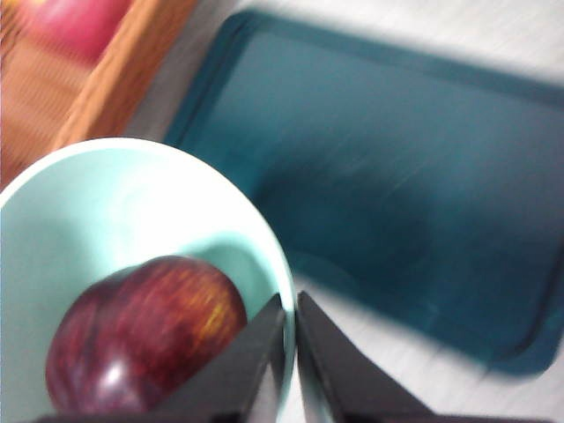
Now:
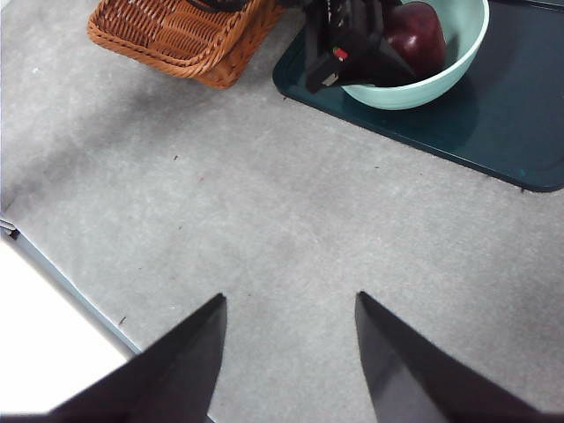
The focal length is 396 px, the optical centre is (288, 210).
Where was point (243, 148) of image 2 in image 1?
hidden
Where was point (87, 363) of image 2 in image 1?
out of view
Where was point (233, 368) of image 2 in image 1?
out of view
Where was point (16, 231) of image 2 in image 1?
out of view
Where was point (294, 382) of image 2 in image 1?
out of view
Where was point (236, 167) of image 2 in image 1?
hidden
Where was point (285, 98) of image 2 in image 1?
hidden
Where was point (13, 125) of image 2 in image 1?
out of view
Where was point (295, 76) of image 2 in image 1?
hidden
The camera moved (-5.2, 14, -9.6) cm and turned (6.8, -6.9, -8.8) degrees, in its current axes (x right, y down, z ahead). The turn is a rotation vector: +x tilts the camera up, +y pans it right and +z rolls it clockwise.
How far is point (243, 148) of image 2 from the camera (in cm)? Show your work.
In image 1: hidden, so can't triangulate
Depth by eye: about 37.1 cm
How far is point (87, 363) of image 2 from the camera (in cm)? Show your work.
In image 1: out of view, so can't triangulate
Depth by eye: about 33.6 cm
